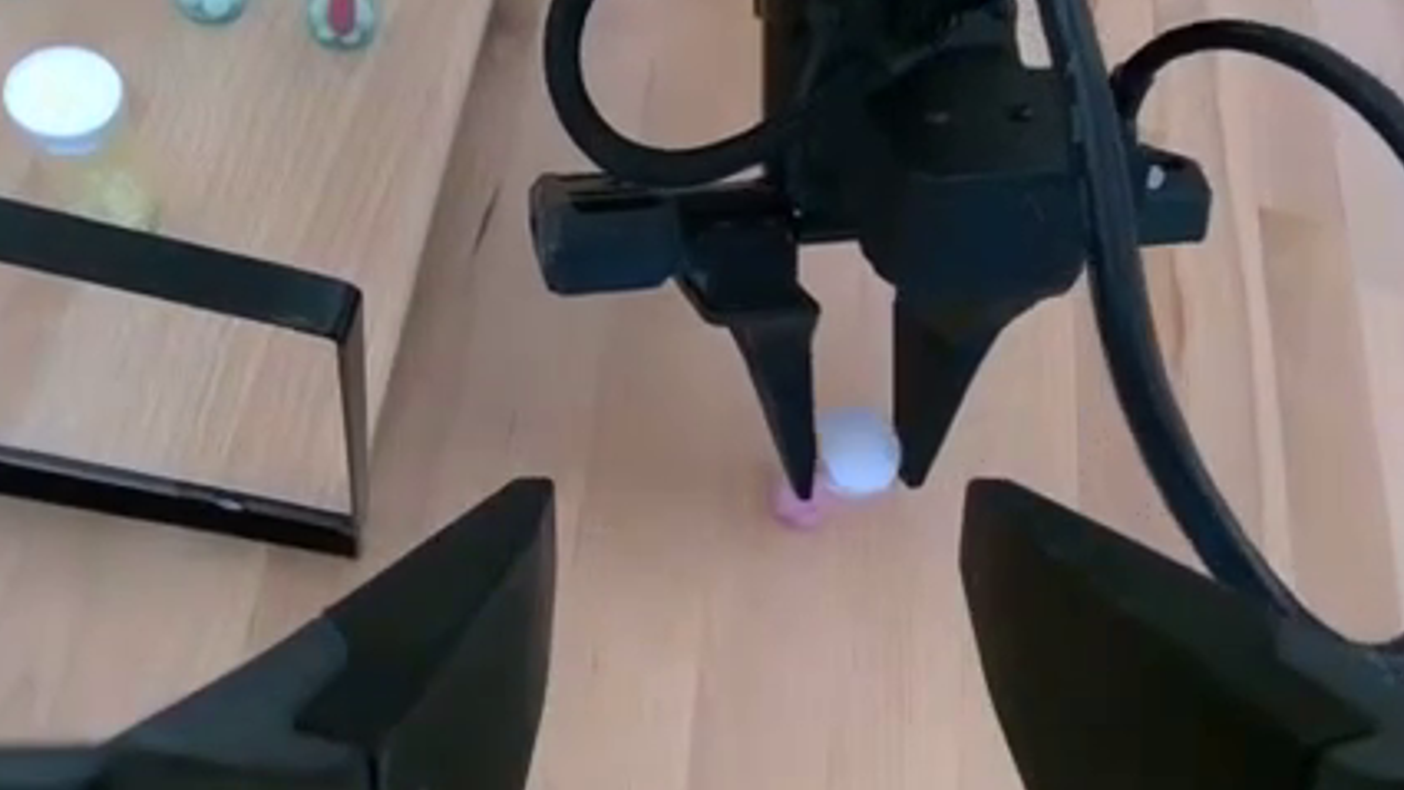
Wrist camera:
Query: What's the 3D distance the white cap at (57,84) to the pink bottle at (857,444) (m)? Roughly is fine. Digits only.
Result: 0.24
Query: What width must the gripper clear to close on the white cap at (57,84) (m)? Roughly is fine. Digits only.
Result: 0.03
Query: Is the white cap at (57,84) or is the pink bottle at (857,444) the farther one from the camera?
Result: pink bottle
